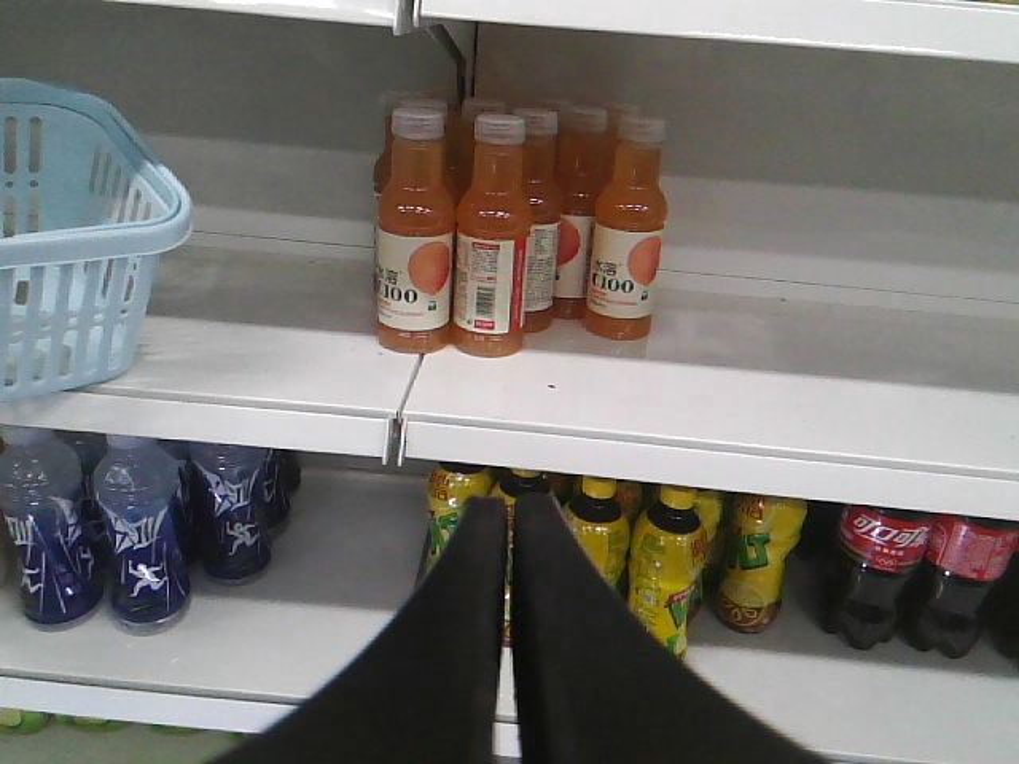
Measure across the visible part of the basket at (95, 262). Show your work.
Actual span ≈ 23.6 cm
Opposite edges: (95, 97), (95, 381)
Span in pixels = 381 − 97 = 284 px
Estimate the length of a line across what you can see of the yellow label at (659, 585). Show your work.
Actual span ≈ 5.5 cm
Opposite edges: (630, 579), (693, 592)
Span in pixels = √((693 − 630)² + (592 − 579)²) = 64 px
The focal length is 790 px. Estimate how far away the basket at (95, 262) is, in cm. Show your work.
Distance from the camera = focal length × actual span / span in pixels = 790 × 23.6 / 284 = 65.6 cm
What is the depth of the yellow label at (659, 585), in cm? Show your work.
Distance from the camera = focal length × actual span / span in pixels = 790 × 5.5 / 64 = 67.9 cm
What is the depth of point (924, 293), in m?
0.865
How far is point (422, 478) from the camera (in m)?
1.026
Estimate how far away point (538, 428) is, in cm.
58.2
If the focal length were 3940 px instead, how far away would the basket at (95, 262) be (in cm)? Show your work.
Distance from the camera = focal length × actual span / span in pixels = 3940 × 23.6 / 284 = 327.4 cm
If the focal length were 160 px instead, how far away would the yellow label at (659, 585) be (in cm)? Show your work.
Distance from the camera = focal length × actual span / span in pixels = 160 × 5.5 / 64 = 13.8 cm
